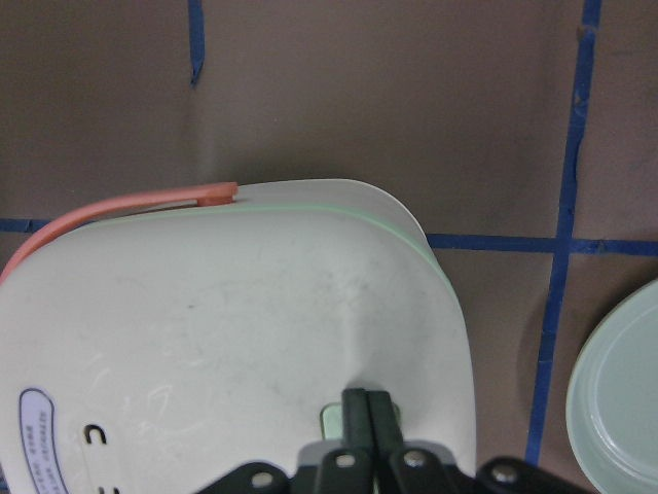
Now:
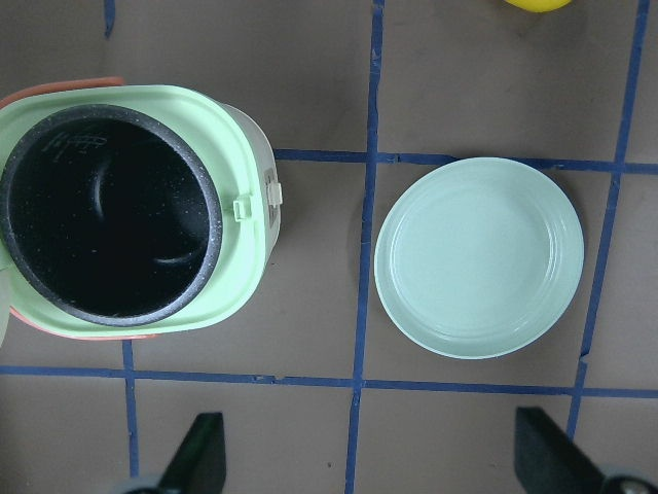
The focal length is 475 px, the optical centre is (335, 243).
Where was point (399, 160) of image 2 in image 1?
[604, 249]
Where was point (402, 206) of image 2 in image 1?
[613, 320]
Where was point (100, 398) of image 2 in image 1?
out of view
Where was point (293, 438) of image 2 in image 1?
out of view
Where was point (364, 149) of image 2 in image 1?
[552, 234]
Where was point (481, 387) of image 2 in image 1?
out of view
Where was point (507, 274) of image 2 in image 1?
out of view
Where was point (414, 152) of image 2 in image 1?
[628, 239]
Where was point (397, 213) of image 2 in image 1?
[604, 330]
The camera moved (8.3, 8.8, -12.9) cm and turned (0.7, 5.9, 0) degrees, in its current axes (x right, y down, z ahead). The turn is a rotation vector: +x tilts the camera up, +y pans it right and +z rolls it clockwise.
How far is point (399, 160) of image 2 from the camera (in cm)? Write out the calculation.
Match in image 1: (604, 249)
Lens distortion: small
Without the rotation = (604, 249) rotated by (-0.7, -5.9, 0) degrees = (543, 254)
Parallax in x = 543 - 399 = 144 px
Pixels from centre = 543 - 335 = 208 px
Depth = (focal length · move right - pixels from centre · move ahead) / parallax = (475 · 8.3 - 208 · (-12.9)) / 144 = (3942.5 - (-2683.2)) / 144 = 6625.7 / 144 = 46.0 cm
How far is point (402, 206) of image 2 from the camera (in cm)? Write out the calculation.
Match in image 1: (613, 320)
Lens distortion: small
Without the rotation = (613, 320) rotated by (-0.7, -5.9, 0) degrees = (551, 322)
Parallax in x = 551 - 402 = 149 px
Pixels from centre = 551 - 335 = 216 px
Depth = (focal length · move right - pixels from centre · move ahead) / parallax = (475 · 8.3 - 216 · (-12.9)) / 149 = (3942.5 - (-2786.4)) / 149 = 6728.9 / 149 = 45.2 cm
